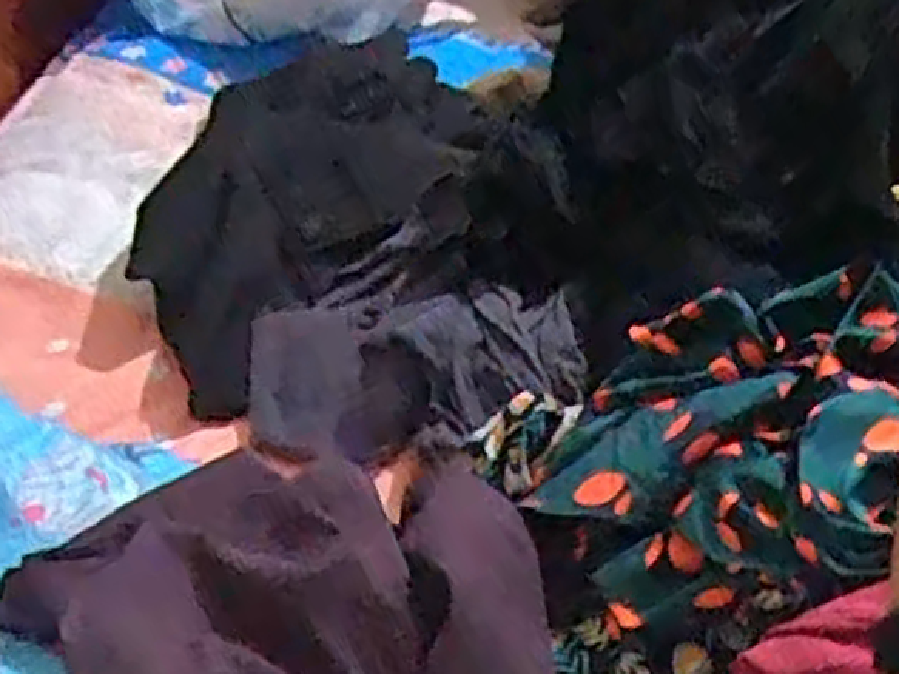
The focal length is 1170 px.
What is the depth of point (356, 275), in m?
0.744
